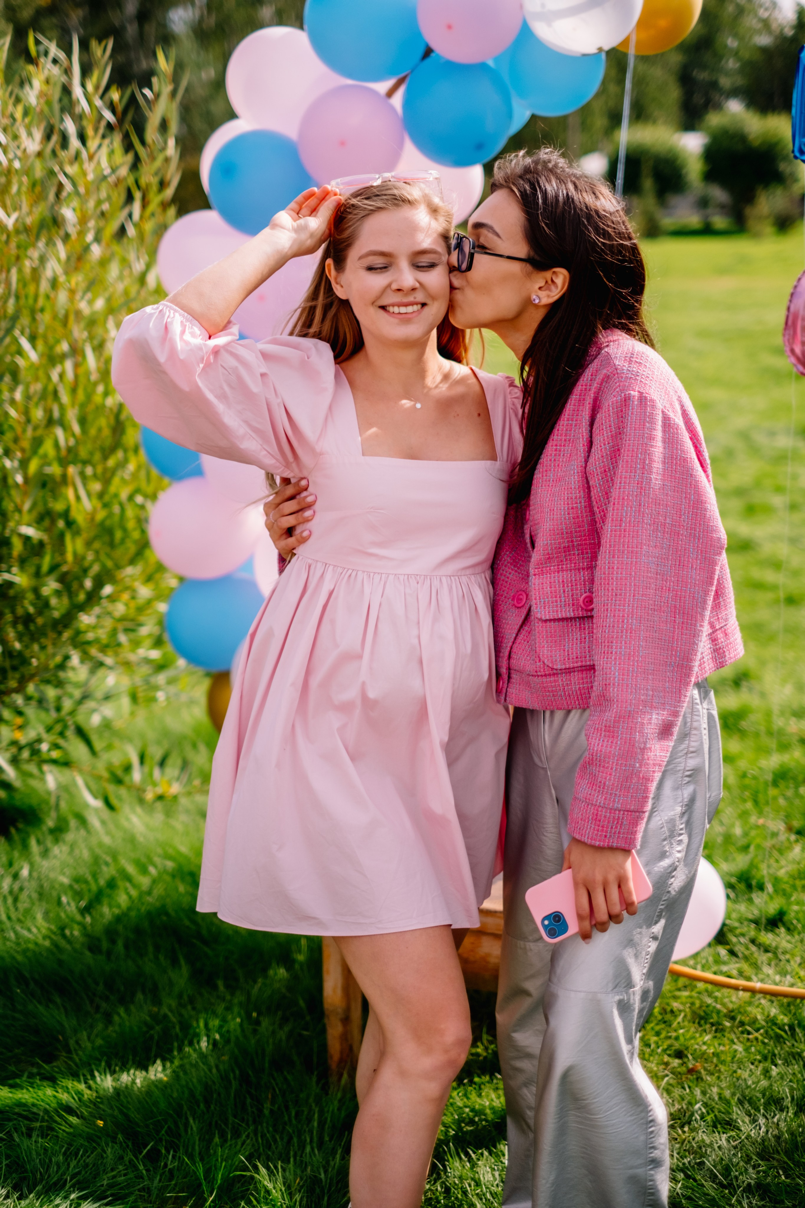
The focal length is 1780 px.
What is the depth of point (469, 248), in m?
2.267
